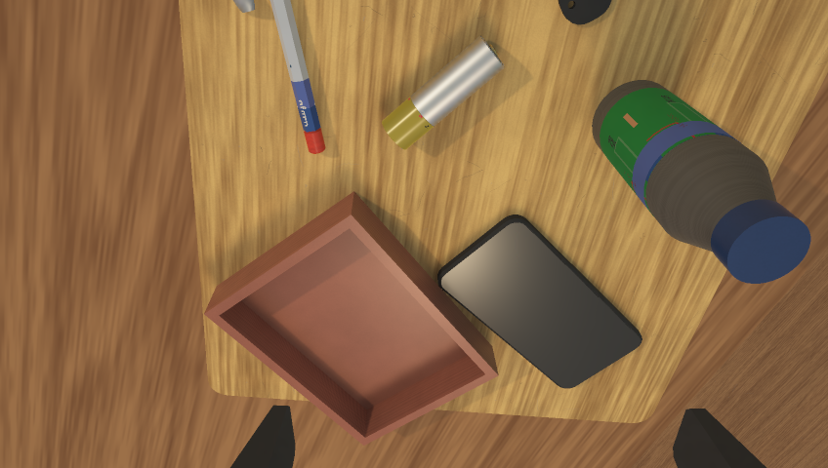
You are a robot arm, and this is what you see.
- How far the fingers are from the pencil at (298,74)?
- Around 9.5 in to the pencil at (298,74).
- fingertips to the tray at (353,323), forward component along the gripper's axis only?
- Close to 9.5 in.
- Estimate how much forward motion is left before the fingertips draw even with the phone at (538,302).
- Roughly 9.4 in ahead of the tips.
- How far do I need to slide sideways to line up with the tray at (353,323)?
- For the tray at (353,323): 2.2 in to the left.
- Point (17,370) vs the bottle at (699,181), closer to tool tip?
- It's the bottle at (699,181) that's closer.
